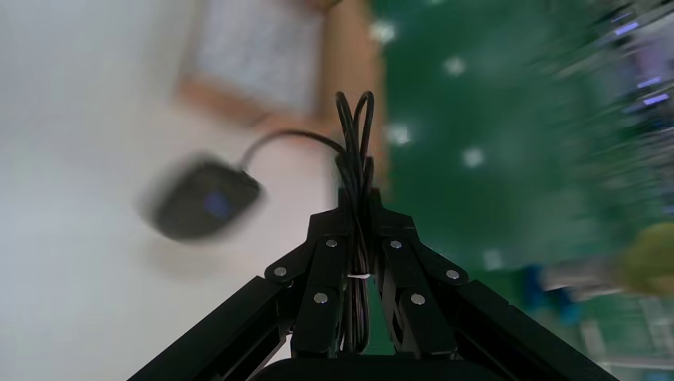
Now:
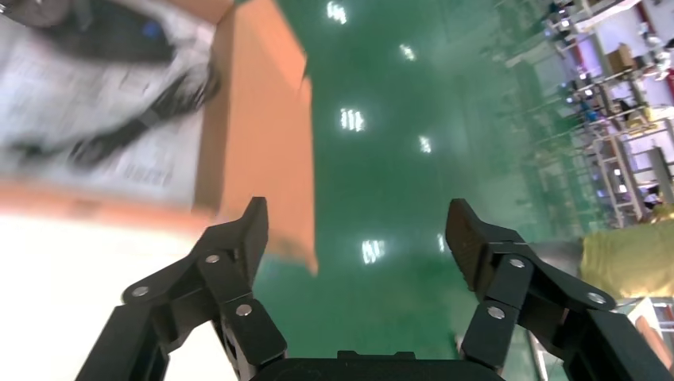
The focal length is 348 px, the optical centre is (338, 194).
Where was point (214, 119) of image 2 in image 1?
[316, 62]
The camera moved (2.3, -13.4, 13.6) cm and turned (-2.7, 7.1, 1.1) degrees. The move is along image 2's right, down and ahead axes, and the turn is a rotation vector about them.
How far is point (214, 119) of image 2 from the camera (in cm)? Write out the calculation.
In image 1: (316, 62)
Lens distortion: small
Without the rotation = (316, 62) rotated by (2.7, -7.1, -1.1) degrees = (268, 41)
Disparity in y = 41 - 119 = -78 px
Pixels from centre = 41 - 194 = -153 px
Depth = (focal length · move down - pixels from centre · move ahead) / disparity = (348 · (-13.4) - (-153) · 13.6) / (-78) = (-4663.2 - (-2080.8)) / (-78) = -2582.4 / (-78) = 33.1 cm
